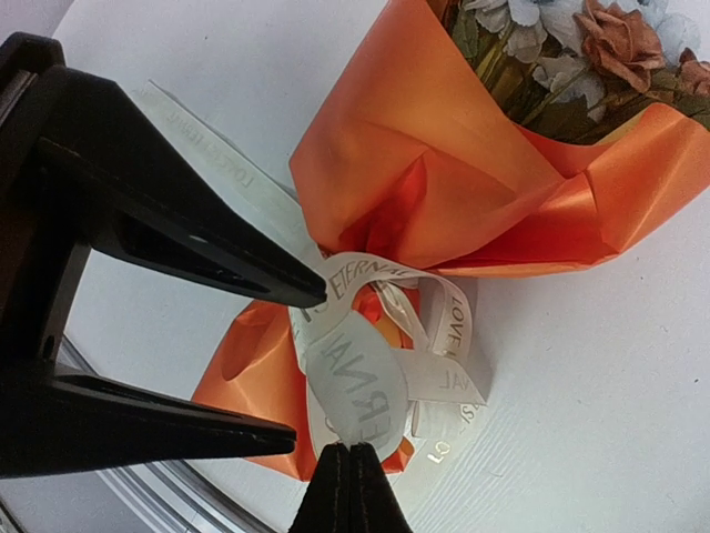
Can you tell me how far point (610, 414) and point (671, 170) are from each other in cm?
16.4

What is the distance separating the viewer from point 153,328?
292 mm

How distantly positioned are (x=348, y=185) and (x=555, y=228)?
0.104 meters

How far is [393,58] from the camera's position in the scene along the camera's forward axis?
10.2 cm

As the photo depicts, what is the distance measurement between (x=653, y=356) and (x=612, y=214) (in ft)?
0.411

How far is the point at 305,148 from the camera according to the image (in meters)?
0.171

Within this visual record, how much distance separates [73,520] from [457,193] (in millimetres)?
550

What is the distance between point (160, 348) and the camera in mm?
290

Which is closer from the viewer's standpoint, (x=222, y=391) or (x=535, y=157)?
(x=535, y=157)

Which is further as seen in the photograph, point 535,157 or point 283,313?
point 283,313

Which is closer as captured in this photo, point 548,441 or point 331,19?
point 548,441

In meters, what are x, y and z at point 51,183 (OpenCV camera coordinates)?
(-0.063, -0.018, 0.063)

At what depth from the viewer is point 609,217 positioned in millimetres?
151

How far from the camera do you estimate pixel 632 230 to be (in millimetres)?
141

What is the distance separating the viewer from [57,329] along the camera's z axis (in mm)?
89

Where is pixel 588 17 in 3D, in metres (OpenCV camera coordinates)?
(0.118, -0.122, 0.133)

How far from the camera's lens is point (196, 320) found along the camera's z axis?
28.0 centimetres

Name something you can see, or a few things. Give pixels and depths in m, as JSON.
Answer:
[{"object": "ribbon", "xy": [356, 378], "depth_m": 0.096}]
